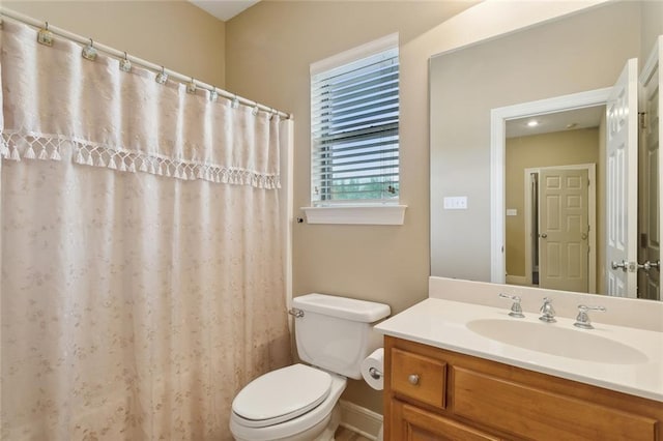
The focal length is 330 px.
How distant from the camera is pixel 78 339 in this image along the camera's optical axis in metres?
1.21

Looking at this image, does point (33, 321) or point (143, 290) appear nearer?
point (33, 321)

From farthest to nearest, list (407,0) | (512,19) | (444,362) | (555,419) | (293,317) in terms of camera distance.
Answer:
(293,317), (407,0), (512,19), (444,362), (555,419)

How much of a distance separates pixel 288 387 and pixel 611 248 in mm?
1378

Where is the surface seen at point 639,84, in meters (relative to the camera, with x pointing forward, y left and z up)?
(1.12, -1.05, 0.47)

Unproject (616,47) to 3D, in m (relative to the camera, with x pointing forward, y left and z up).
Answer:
(1.16, -1.01, 0.62)

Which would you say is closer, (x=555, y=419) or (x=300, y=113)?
(x=555, y=419)

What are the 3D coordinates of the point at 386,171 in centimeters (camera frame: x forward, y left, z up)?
(172, -29, 26)

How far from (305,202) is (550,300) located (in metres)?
1.32

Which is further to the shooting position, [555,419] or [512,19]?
[512,19]

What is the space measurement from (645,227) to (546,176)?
345 mm

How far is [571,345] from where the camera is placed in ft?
3.61

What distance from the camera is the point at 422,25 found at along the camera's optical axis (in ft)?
5.13

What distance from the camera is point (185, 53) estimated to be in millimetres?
2199

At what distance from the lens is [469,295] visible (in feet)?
4.70

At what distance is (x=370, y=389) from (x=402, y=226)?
897 millimetres

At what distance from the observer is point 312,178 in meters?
1.99

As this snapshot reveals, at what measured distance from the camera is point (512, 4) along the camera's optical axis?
4.43 ft

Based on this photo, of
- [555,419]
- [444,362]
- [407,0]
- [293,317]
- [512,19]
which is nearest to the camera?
[555,419]

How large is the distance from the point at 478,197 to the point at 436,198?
18 centimetres

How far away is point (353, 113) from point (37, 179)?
143 centimetres

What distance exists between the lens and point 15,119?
1.07 metres

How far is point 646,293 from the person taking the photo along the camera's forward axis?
3.67 ft
